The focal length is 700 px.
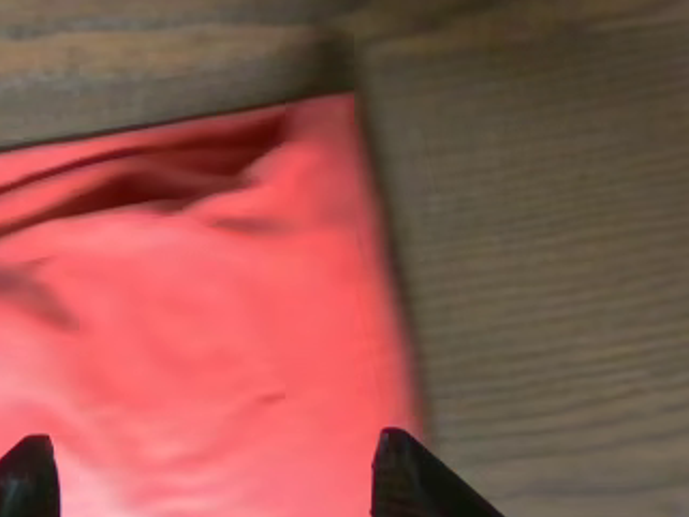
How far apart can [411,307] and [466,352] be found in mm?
26

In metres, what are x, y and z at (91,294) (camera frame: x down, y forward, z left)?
(0.013, 0.226, 0.086)

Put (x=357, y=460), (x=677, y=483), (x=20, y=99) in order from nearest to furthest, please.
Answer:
(x=20, y=99), (x=357, y=460), (x=677, y=483)

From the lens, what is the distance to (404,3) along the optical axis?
24.5 cm

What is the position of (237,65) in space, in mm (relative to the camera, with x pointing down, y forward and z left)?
(-67, 238, 38)

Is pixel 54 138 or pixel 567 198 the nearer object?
pixel 54 138

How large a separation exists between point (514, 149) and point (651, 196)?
0.168 feet

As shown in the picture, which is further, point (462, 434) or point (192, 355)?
point (462, 434)

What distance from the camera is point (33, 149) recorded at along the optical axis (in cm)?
23.0

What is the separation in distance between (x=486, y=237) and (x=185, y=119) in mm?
114

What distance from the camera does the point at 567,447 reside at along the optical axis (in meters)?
0.273

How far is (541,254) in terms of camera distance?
263 mm

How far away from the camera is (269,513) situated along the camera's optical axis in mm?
248

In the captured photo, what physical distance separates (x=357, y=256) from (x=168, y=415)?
0.085 m

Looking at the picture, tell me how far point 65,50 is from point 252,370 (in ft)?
0.424

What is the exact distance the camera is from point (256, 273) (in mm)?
236

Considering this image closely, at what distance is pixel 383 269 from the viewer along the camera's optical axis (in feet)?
0.835

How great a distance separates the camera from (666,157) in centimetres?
26.6

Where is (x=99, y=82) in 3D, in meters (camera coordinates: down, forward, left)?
(-0.062, 0.231, 0.085)

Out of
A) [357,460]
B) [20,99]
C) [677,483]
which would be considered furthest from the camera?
[677,483]

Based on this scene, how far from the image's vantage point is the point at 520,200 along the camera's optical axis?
0.851 feet

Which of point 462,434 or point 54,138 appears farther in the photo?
point 462,434

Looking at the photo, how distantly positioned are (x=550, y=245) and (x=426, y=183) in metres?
0.049
